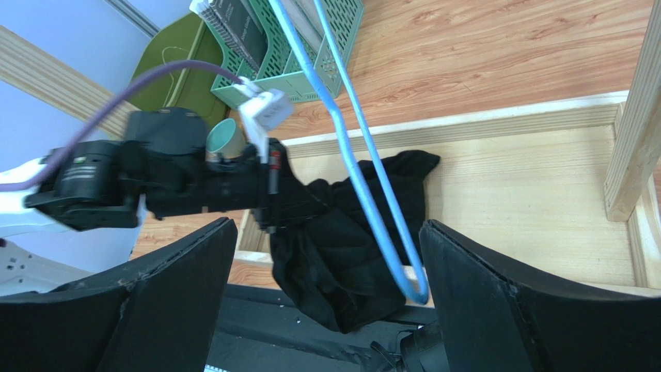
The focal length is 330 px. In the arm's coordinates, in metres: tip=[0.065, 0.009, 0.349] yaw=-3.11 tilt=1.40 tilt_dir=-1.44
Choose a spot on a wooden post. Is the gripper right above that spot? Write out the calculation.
Wooden post: pixel (636, 151)
Where the gripper would land: (464, 311)
Offset right in the image ≈ 0.171 m
Offset up in the image ≈ 0.085 m
Image right, in the arm's axes = (cos(yaw), sin(yaw)) = (cos(-3.11), sin(-3.11)) = (-1.000, -0.032)
Image up, in the arm's axes = (-sin(yaw), cos(yaw)) = (0.032, -1.000)
Move = offset right × image right + offset up × image up = 0.171 × (-1.000, -0.032) + 0.085 × (0.032, -1.000) = (-0.168, -0.090) m
Goal = tip + move = (0.065, 0.009) + (-0.168, -0.090) = (-0.103, -0.081) m
Length of the move = √((-0.168)² + (-0.090)²) = 0.191 m
Lined up (within 0.02 m)? 0.191 ≥ 0.02, so no
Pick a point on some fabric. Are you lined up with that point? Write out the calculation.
Fabric: pixel (331, 274)
Where the gripper would land: (464, 311)
Offset right in the image ≈ -0.138 m
Offset up in the image ≈ 0.044 m
Image right, in the arm's axes = (cos(yaw), sin(yaw)) = (cos(-3.11), sin(-3.11)) = (-1.000, -0.032)
Image up, in the arm's axes = (-sin(yaw), cos(yaw)) = (0.032, -1.000)
Move = offset right × image right + offset up × image up = -0.138 × (-1.000, -0.032) + 0.044 × (0.032, -1.000) = (0.139, -0.040) m
Goal = tip + move = (0.065, 0.009) + (0.139, -0.040) = (0.204, -0.031) m
Length of the move = √(0.139² + (-0.040)²) = 0.145 m
Lined up (within 0.02 m)? 0.145 ≥ 0.02, so no
